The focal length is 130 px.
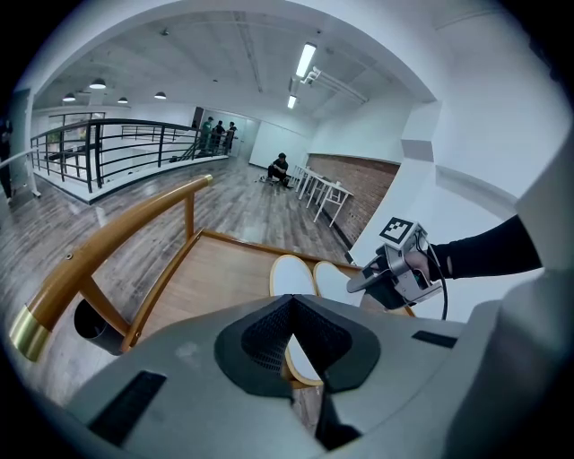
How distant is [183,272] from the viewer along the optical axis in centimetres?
21.3

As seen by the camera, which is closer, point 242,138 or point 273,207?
point 273,207

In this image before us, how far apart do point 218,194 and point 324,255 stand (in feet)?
6.25

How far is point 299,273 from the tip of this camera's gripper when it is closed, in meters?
0.22

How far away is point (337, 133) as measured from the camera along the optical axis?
3050mm

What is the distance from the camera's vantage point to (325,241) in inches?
78.89

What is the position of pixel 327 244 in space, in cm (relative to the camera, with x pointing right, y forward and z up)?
(55.5, 195.9, -22.2)

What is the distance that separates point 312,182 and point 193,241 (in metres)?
4.24

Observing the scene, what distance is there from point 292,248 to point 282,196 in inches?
76.33

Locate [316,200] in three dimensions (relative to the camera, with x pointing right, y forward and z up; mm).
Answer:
(739, 3785, 825)

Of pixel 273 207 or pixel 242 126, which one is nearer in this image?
pixel 273 207

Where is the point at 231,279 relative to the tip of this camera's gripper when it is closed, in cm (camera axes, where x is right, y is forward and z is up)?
(-12.3, 13.8, -4.5)

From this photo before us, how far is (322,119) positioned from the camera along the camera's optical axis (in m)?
4.33

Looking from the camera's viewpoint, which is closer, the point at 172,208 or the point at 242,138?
the point at 172,208

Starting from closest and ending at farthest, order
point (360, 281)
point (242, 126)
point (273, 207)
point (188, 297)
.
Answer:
1. point (188, 297)
2. point (360, 281)
3. point (273, 207)
4. point (242, 126)

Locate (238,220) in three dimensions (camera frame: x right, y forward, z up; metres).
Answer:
(-0.655, 1.651, 0.105)

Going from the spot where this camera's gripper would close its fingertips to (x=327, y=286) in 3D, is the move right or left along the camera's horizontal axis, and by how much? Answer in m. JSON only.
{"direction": "right", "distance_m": 0.082}

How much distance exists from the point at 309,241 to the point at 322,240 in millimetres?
252

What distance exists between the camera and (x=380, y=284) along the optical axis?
22.7 centimetres

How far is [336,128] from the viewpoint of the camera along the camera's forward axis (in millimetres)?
3154

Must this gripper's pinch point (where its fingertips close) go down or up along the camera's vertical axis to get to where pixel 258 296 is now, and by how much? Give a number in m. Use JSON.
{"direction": "down", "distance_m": 0.074}

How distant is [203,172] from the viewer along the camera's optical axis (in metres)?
2.84

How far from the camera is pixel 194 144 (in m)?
2.90

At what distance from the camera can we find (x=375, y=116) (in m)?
1.76

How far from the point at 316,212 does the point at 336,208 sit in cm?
48.1

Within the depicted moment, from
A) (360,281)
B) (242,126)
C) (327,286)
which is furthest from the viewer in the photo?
(242,126)

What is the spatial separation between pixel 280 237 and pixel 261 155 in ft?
14.79
